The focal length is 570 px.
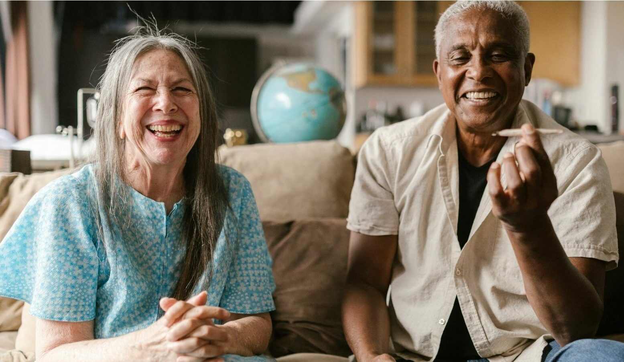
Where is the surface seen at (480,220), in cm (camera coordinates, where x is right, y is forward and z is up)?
(38, 129, -9)

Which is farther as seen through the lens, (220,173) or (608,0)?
(608,0)

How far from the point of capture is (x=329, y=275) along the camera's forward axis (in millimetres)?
1599

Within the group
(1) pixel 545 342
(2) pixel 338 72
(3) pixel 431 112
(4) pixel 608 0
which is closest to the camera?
(1) pixel 545 342

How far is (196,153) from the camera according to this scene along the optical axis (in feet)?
4.45

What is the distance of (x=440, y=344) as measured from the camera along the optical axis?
1322 millimetres

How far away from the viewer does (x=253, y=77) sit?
659cm

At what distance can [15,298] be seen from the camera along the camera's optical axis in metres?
1.24

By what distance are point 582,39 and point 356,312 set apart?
488cm

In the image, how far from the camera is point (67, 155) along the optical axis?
2.19 metres

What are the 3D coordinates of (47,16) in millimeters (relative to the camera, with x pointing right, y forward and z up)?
(-2540, 5496, 1578)

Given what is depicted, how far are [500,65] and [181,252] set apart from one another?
82 cm

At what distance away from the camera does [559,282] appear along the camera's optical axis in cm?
107

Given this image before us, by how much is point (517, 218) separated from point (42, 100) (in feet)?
17.7

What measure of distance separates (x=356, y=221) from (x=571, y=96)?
4.77m

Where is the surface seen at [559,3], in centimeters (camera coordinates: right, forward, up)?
(226, 523, 162)

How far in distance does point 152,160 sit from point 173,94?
15 cm

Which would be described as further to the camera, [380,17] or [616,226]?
[380,17]

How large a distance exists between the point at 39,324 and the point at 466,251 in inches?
35.7

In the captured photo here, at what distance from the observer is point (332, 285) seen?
5.21 ft

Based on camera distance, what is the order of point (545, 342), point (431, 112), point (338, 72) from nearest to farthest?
point (545, 342) < point (431, 112) < point (338, 72)

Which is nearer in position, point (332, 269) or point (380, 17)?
point (332, 269)

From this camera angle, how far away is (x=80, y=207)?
46.4 inches
